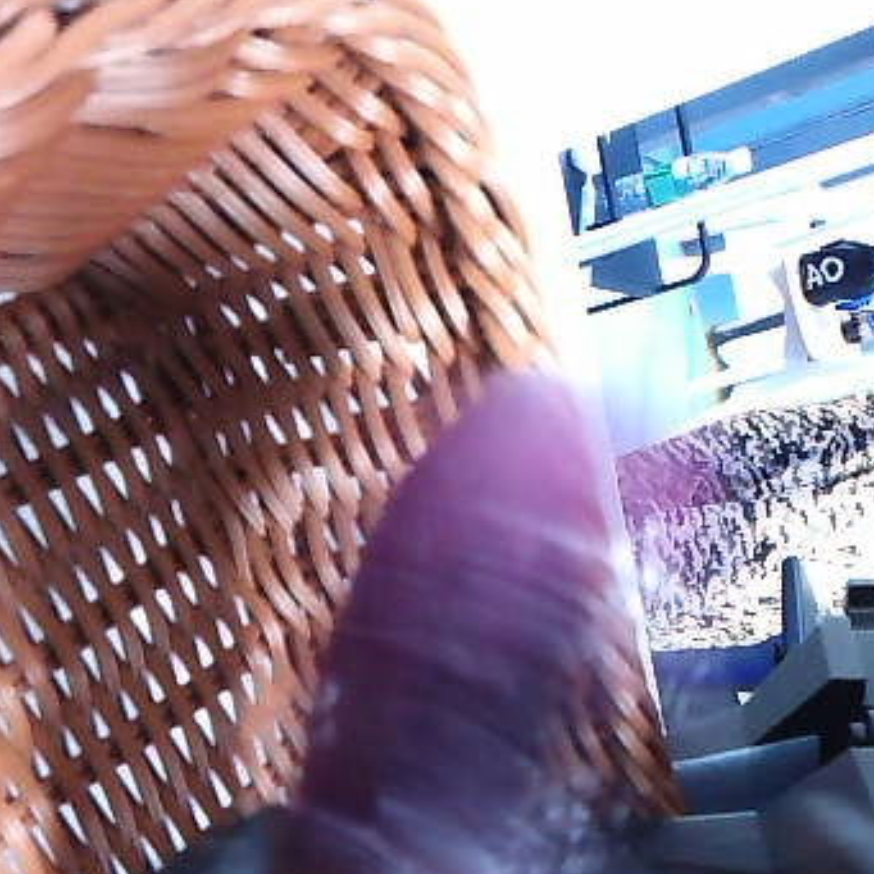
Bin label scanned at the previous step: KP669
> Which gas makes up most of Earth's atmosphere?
Nitrogen makes up most of it, at about 78%.
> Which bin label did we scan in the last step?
The scanned bin label was KP669.
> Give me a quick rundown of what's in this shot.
A blurry, rounded purple object is up close in front of a brown wicker basket, with a speckled black-and-white surface, a clear bottle and a black item marked "AO" in the bright background to the right.
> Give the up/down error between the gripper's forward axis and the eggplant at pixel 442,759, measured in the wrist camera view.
3 millimeters up
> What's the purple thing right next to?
It's right next to a brown wicker basket.
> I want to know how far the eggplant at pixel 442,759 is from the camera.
roughly 144 millimeters
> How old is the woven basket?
Can't tell the basket's age from a photo.
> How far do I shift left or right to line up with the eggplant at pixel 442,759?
12 millimeters left
